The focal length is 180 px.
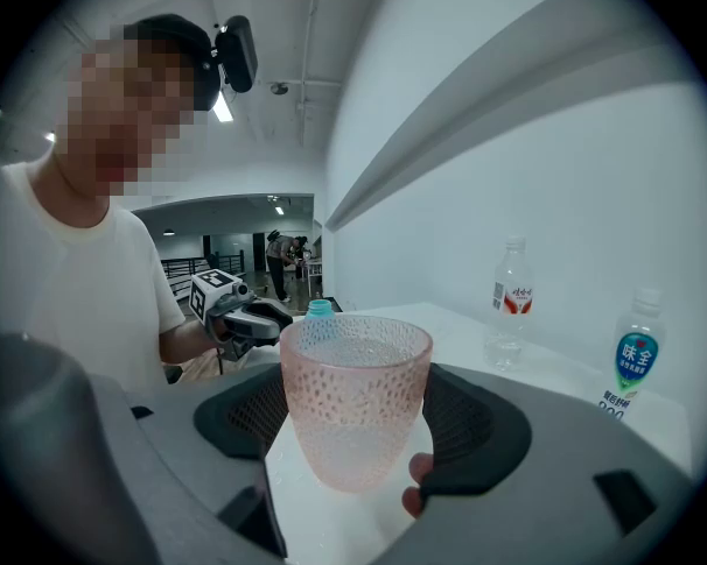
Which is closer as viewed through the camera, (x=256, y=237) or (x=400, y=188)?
(x=400, y=188)

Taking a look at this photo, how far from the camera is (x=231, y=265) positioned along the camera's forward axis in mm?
4158

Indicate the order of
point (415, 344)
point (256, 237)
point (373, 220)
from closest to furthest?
point (415, 344), point (373, 220), point (256, 237)

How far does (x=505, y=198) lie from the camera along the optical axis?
0.370 metres

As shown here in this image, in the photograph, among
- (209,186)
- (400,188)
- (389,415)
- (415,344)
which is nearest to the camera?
(389,415)

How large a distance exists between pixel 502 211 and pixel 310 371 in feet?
1.963

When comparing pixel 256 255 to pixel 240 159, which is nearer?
pixel 240 159

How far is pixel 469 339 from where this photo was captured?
35.9 cm

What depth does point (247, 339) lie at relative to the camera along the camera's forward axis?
288 mm

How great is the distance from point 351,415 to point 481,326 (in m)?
0.506

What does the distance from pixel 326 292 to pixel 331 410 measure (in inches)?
132.67

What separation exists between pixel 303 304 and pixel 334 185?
2202 millimetres

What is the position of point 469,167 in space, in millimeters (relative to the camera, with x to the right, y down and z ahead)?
(397, -397, 469)

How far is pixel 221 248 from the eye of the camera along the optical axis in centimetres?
403.0

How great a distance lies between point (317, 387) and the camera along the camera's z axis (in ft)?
0.211

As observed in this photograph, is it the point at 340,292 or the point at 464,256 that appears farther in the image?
the point at 340,292

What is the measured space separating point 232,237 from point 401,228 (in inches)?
187.23

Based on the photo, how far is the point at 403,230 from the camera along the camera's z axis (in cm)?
93.9

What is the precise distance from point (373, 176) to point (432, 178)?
52.6cm

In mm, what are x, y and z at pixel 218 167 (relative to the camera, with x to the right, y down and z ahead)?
(-2413, -2040, 2341)

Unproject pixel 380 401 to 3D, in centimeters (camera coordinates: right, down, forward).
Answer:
(1.1, 4.9, 6.4)

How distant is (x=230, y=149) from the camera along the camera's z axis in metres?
2.311

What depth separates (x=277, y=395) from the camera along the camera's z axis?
0.074 meters
